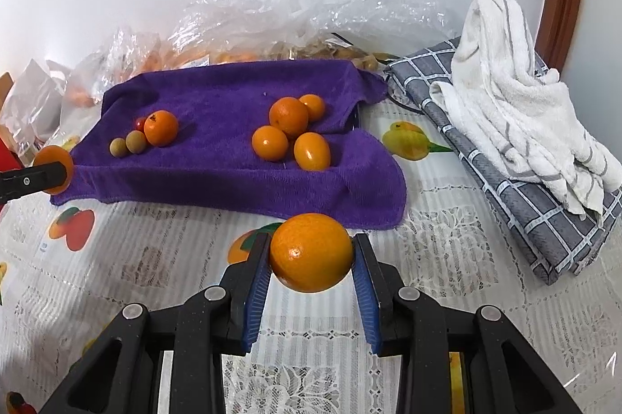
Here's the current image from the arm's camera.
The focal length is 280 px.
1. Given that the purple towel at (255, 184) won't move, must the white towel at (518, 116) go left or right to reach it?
left
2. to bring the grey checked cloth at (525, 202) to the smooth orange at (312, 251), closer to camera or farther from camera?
closer
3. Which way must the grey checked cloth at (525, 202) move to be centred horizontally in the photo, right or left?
left
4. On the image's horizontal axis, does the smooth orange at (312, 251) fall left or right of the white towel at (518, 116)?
left
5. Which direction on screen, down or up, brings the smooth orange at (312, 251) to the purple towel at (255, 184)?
up
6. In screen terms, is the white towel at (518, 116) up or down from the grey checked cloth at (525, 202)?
up
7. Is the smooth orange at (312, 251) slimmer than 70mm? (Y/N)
Y
